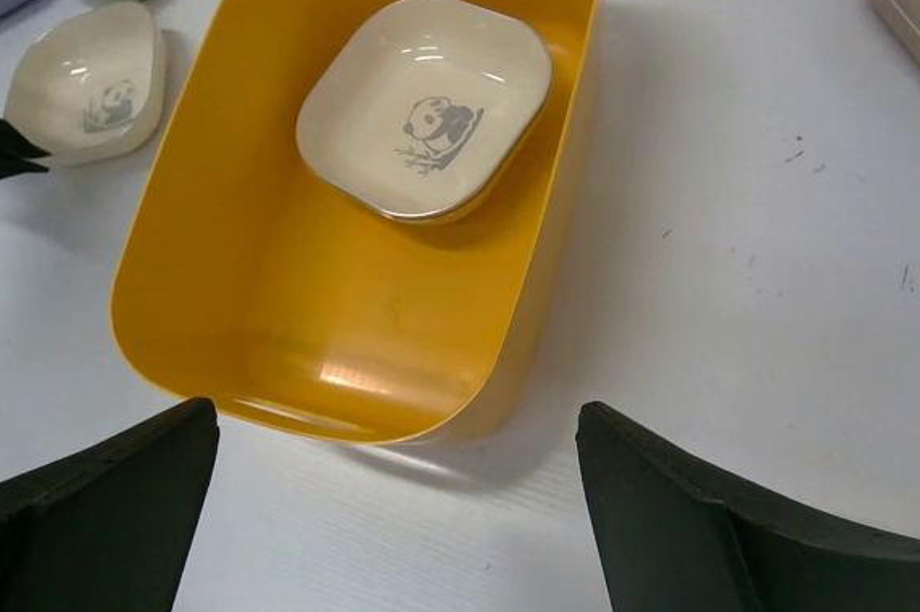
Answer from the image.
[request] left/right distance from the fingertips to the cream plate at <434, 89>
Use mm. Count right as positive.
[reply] 14
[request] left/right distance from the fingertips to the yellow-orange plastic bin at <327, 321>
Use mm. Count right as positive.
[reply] -54
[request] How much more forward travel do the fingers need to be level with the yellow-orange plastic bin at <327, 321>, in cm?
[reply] 18.6
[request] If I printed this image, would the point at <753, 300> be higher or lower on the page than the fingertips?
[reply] higher
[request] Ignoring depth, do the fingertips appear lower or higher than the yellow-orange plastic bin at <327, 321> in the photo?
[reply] lower
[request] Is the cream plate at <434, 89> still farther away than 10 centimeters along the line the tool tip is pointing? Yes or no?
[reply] yes
